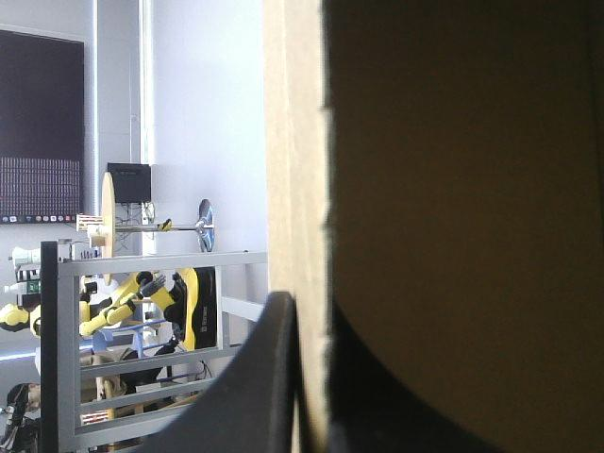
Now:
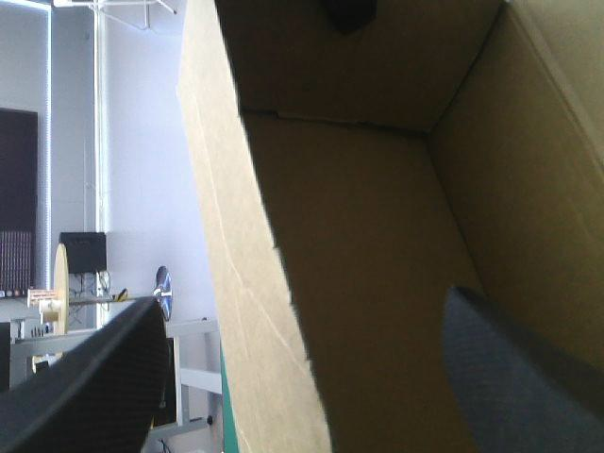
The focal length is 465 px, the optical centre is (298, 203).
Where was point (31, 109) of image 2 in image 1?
[77, 38]
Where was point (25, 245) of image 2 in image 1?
[74, 174]
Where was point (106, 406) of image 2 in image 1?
on the gripper
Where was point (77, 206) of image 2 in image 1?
[123, 137]
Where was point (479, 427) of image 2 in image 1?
on the gripper
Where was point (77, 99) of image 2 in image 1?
[122, 27]
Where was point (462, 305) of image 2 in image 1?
on the gripper
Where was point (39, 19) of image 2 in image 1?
out of view
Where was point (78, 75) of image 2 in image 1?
[122, 2]
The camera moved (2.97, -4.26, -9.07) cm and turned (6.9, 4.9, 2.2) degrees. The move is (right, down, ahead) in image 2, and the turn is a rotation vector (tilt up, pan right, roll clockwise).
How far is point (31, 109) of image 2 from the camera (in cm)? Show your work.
Same point in image 1: (77, 38)
Lens distortion: small
Without the rotation = (77, 38) rotated by (-6.9, -4.9, -2.2) degrees = (29, 102)
Shift in y = 102 - 109 = -7 px, too small to triangulate
Depth by eye ~ 408.5 cm
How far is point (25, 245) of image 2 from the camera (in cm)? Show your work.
Same point in image 1: (74, 174)
Lens distortion: small
Without the rotation = (74, 174) rotated by (-6.9, -4.9, -2.2) degrees = (23, 240)
Shift in y = 240 - 245 = -5 px, too small to triangulate
Depth by eye ~ 389.3 cm
